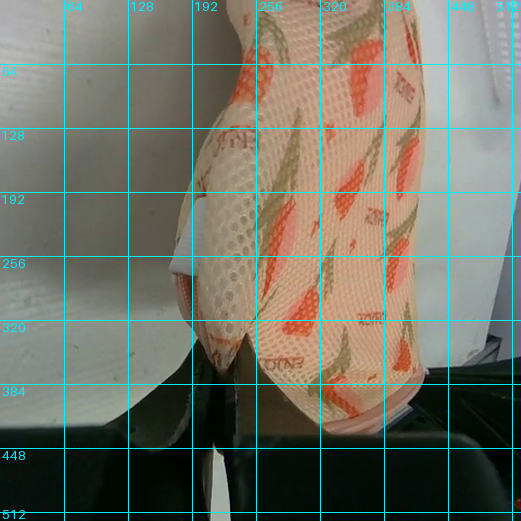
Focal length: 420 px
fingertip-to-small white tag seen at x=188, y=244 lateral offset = left 0.01 meters
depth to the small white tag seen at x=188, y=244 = 0.12 meters
